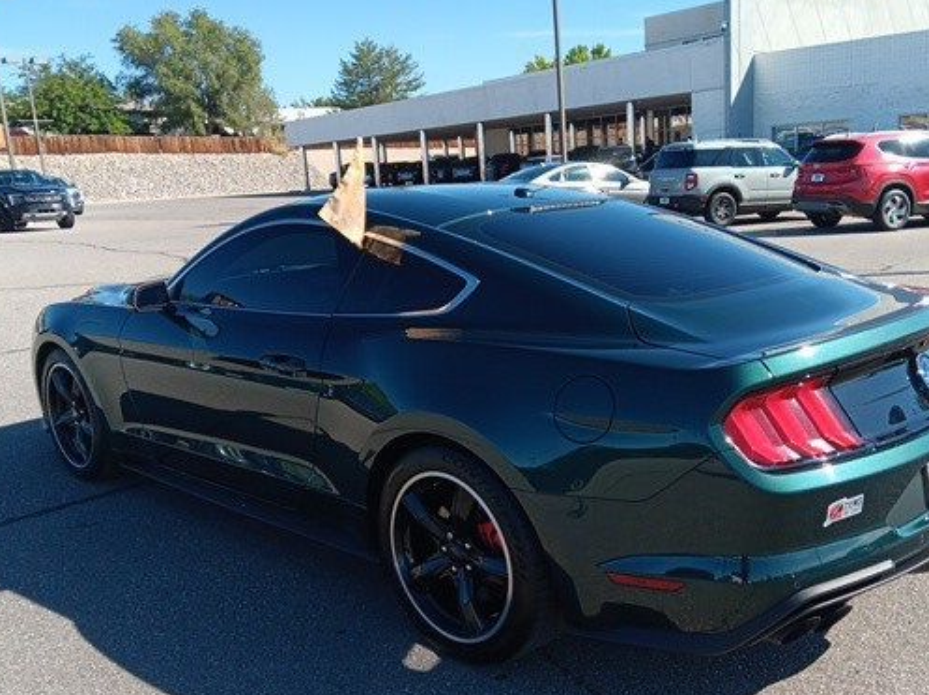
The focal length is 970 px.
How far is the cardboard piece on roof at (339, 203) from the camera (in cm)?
373.0
